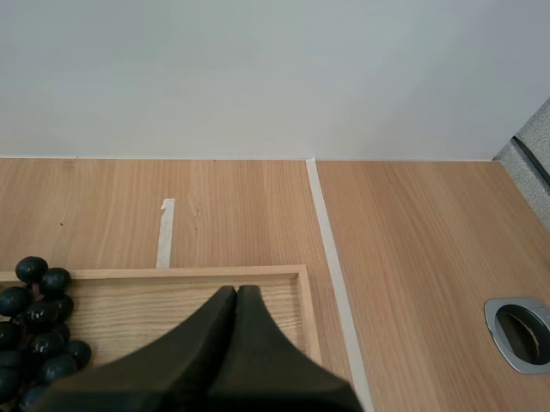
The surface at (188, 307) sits 28.2 cm from the camera.
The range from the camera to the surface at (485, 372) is 28.7 cm.
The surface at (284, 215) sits 36.0 cm from the camera.
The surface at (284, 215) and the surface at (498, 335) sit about 23.3 cm from each other.
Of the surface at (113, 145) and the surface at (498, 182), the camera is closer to the surface at (113, 145).
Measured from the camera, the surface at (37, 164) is 36.1 cm away.
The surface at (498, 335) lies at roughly 30.8 cm from the camera.
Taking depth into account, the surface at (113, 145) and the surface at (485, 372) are 42.6 cm apart.
